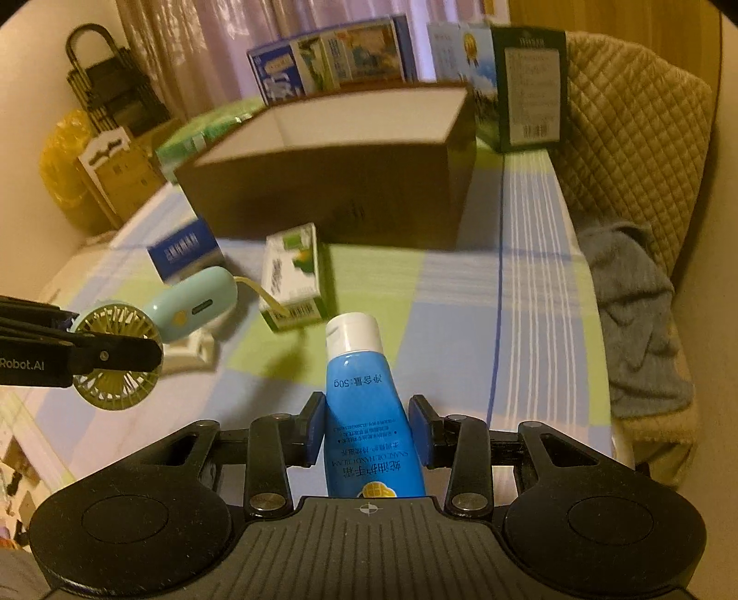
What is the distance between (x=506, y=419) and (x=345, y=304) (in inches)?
6.72

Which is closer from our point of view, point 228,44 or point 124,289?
point 124,289

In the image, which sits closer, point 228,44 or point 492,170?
point 492,170

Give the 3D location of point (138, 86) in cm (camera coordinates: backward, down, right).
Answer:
(-131.6, -134.7, -132.5)

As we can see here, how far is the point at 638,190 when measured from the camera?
0.51 meters

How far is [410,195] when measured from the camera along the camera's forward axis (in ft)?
0.96

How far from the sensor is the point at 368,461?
0.11 m

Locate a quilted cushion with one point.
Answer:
[637, 120]

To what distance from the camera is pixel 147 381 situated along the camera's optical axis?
161 millimetres

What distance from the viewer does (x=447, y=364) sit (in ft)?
0.82

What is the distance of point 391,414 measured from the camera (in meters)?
0.13

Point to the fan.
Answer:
[185, 309]

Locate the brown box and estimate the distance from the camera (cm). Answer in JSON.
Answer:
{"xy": [332, 194], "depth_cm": 31.9}

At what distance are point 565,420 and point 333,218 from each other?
0.922 feet

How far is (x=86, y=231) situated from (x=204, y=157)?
5.079 ft

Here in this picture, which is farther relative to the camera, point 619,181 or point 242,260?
point 619,181

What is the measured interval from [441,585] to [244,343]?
11.61 inches

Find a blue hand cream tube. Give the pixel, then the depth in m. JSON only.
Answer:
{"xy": [365, 397], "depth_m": 0.131}

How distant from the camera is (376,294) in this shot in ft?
1.02

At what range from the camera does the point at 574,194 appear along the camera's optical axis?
0.58 meters

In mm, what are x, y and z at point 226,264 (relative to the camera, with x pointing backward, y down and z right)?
(-397, -68, -174)
